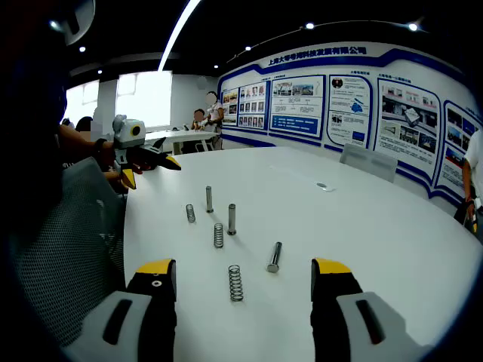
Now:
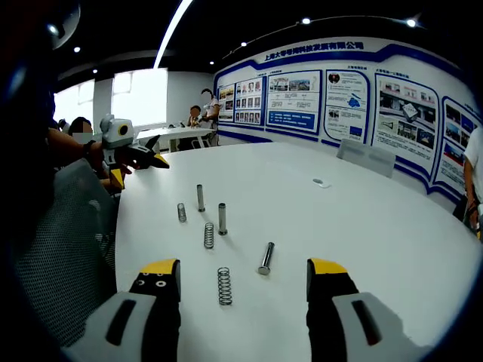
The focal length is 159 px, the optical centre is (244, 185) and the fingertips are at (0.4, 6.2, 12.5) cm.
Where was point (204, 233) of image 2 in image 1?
[214, 233]
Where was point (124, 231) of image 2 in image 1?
[133, 230]
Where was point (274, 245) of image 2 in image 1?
[281, 245]
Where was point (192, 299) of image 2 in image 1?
[201, 295]
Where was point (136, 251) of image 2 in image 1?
[145, 250]
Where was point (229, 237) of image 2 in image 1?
[237, 237]
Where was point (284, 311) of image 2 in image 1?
[291, 307]
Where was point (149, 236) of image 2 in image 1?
[158, 235]
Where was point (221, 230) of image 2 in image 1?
[230, 230]
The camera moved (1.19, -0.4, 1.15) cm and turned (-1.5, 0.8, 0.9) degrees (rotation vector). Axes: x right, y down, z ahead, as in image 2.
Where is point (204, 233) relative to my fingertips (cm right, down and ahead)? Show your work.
Match in image 1: (214, 233)
Lens distortion: small
Without the rotation = (214, 233) rotated by (1.5, -0.8, -0.9) degrees = (213, 229)
Disparity in x = 213 - 204 = 9 px, too small to triangulate
Depth ≈ 25.5 cm
Right of the camera ≈ -6.7 cm
Down from the camera ≈ 8.1 cm
Offset = (right, down, depth) - fingertips = (-6.7, 8.1, 25.5) - (0.4, 6.2, 12.5) = (-7.1, 1.9, 13.0) cm
Between the fingers? no
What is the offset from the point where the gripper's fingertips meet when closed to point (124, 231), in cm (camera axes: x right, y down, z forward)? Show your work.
Match in image 1: (133, 230)
Lens distortion: too large to triangulate
Depth ≈ 23.8 cm
Right of the camera ≈ -23.5 cm
Down from the camera ≈ 8.9 cm
Offset = (right, down, depth) - fingertips = (-23.5, 8.9, 23.8) - (0.4, 6.2, 12.5) = (-23.9, 2.7, 11.3) cm
Between the fingers? no
